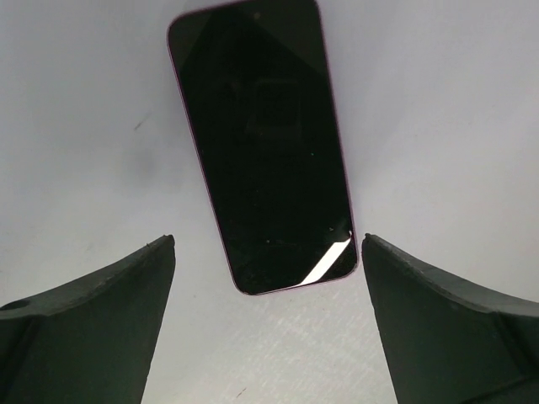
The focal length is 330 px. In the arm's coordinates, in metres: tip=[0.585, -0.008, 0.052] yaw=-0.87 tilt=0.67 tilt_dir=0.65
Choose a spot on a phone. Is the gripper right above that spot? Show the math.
Phone: at (249, 62)
Spot straight below the gripper: (265, 225)
Gap right in the image ≈ -0.005 m
Gap up in the image ≈ 0.079 m
Image right, in the arm's axes = (cos(yaw), sin(yaw)) = (cos(-0.87), sin(-0.87)) = (0.645, -0.764)
Image up, in the arm's axes = (-sin(yaw), cos(yaw)) = (0.764, 0.645)
Move = gap right · image right + gap up · image up = -0.005 · (0.645, -0.764) + 0.079 · (0.764, 0.645) = (0.057, 0.055) m
Goal = tip + move = (0.585, -0.008) + (0.057, 0.055) = (0.642, 0.047) m
Distance to move = √(0.057² + 0.055²) = 0.079 m
Lined up (within 0.02 m)? 0.079 ≥ 0.02, so no
